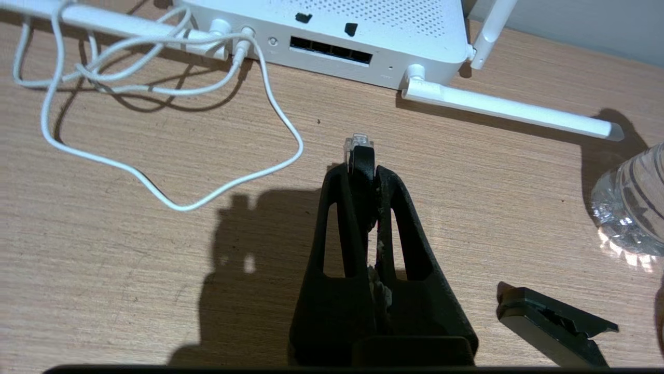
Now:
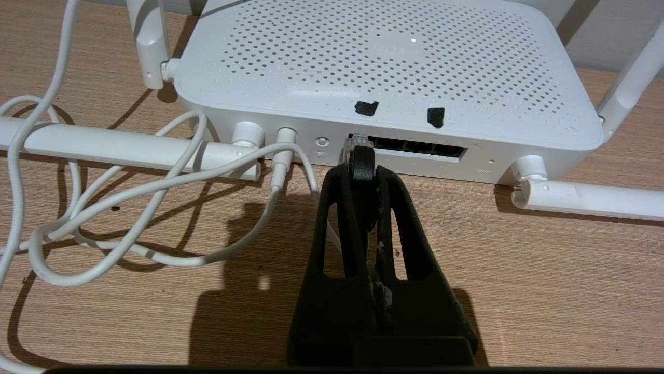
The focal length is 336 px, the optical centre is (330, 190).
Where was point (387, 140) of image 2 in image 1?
[318, 44]
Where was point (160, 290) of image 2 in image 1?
[154, 124]
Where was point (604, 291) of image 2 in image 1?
[455, 160]
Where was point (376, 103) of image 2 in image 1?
[311, 15]
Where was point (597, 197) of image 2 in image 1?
[453, 93]
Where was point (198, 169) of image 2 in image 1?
[184, 45]
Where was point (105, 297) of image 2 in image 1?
[117, 123]
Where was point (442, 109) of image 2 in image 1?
[356, 24]
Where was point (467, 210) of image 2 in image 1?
[373, 103]
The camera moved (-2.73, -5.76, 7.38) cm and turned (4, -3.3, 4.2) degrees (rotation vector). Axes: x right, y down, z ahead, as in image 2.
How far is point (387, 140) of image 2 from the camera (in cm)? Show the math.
Match in image 1: (318, 44)
Lens distortion: small
Corrected for the turn = (318, 44) rotated by (-4, 3.3, -4.2) degrees = (328, 72)
Disparity in y = 72 - 140 = -68 px
Pixels from centre = 72 - 190 = -118 px
Depth = (focal length * move down - pixels from centre * move ahead) / disparity = (336 * (-5.76) - (-118) * 7.38) / (-68) = (-1935.36 - (-870.84)) / (-68) = -1064.52 / (-68) = 15.7 cm
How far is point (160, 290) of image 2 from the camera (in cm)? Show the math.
Match in image 1: (154, 124)
Lens distortion: small
Corrected for the turn = (154, 124) rotated by (-4, 3.3, -4.2) degrees = (176, 161)
Disparity in y = 161 - 290 = -129 px
Pixels from centre = 161 - 190 = -29 px
Depth = (focal length * move down - pixels from centre * move ahead) / disparity = (336 * (-5.76) - (-29) * 7.38) / (-129) = (-1935.36 - (-214.02)) / (-129) = -1721.34 / (-129) = 13.3 cm
